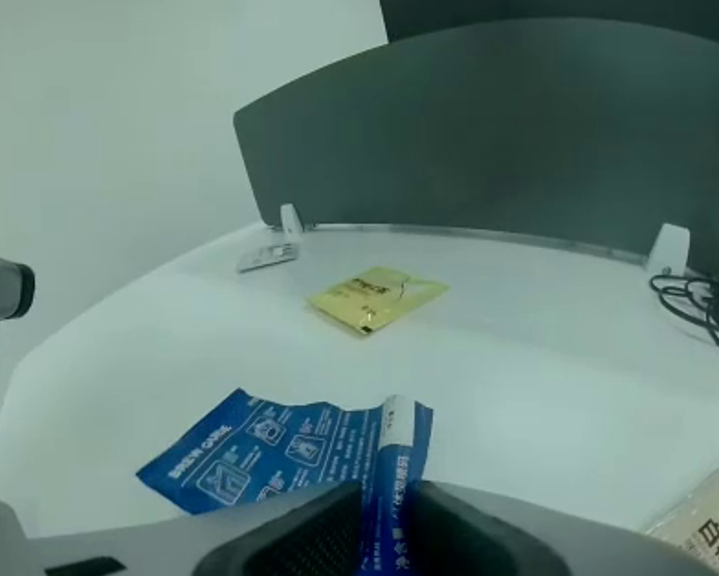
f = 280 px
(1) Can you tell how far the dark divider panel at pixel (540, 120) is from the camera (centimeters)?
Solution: The dark divider panel at pixel (540, 120) appears at a camera distance of 24 cm.
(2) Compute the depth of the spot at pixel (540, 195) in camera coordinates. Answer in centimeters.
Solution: The spot at pixel (540, 195) has a depth from the camera of 28 cm.
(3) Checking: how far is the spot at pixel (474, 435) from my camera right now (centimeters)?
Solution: The camera is separated from the spot at pixel (474, 435) by 11 cm.
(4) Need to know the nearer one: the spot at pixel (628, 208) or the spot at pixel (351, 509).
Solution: In the comparison between the spot at pixel (628, 208) and the spot at pixel (351, 509), the closer to the camera is the spot at pixel (351, 509).
